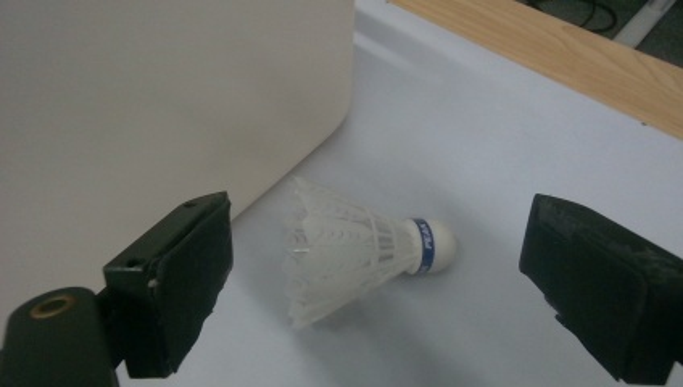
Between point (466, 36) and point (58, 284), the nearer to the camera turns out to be point (58, 284).
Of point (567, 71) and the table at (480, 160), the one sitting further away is point (567, 71).
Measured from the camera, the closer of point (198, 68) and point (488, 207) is point (198, 68).
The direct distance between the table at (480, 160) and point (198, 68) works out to 0.16 m.
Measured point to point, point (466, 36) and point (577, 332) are 0.28 m apart.
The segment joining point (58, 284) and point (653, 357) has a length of 0.16 m.
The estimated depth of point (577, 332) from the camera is 0.07 m.
